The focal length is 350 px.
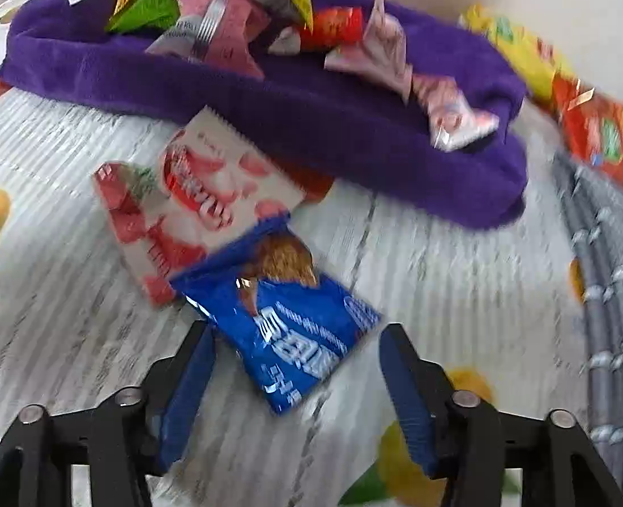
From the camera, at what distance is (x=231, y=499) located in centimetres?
9.4

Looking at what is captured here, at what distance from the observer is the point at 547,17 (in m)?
0.305

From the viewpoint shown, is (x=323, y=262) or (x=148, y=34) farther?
(x=148, y=34)

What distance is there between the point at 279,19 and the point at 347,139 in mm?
116

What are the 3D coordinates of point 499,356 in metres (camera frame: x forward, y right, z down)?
(0.143, 0.089, 0.049)

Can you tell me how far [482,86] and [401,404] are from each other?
202 millimetres

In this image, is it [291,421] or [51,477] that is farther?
[291,421]

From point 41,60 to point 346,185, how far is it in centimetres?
20.7

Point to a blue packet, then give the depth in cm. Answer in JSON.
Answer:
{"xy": [291, 325], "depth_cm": 12.1}

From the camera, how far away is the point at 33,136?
14.8 centimetres

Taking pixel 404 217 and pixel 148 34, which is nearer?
pixel 404 217

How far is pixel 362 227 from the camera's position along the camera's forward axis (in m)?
0.162

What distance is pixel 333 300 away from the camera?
13.2 centimetres

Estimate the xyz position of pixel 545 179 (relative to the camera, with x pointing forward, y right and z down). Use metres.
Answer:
(0.224, 0.184, -0.056)

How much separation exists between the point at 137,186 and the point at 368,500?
0.149 m

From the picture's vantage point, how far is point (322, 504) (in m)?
0.099

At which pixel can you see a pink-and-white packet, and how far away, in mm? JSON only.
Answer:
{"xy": [206, 195], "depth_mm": 138}

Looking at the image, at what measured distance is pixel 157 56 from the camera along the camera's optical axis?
0.144m

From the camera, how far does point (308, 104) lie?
146 millimetres
